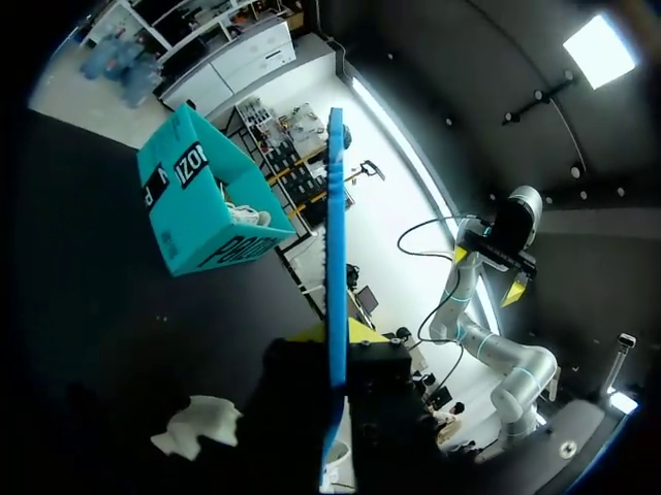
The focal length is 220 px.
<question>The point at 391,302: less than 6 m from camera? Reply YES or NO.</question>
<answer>YES</answer>
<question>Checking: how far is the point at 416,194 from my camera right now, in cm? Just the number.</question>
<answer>322.4</answer>
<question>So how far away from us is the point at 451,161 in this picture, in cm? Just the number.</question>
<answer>295.6</answer>
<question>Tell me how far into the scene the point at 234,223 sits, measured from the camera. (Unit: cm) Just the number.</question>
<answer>28.3</answer>
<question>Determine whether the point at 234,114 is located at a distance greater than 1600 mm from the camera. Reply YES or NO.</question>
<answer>YES</answer>
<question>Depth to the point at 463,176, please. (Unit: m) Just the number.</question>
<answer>2.960</answer>
